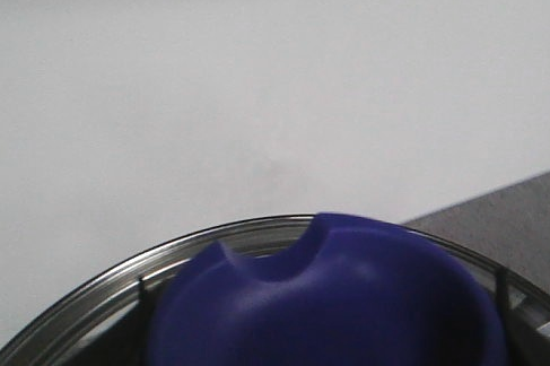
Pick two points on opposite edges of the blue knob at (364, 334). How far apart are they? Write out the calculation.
Actual size ≈ 5.3 cm
Edge pixels: (149, 334), (503, 334)
Apparent size = 503 - 149 = 354 px
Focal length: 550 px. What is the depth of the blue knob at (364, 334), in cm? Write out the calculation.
Distance from the camera = focal length × actual size / apparent size = 550 × 5.3 / 354 = 8.2 cm
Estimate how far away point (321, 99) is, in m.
0.430
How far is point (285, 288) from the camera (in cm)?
9.4
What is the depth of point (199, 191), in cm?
41.1
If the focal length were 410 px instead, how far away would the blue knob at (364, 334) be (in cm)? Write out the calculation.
Distance from the camera = focal length × actual size / apparent size = 410 × 5.3 / 354 = 6.1 cm
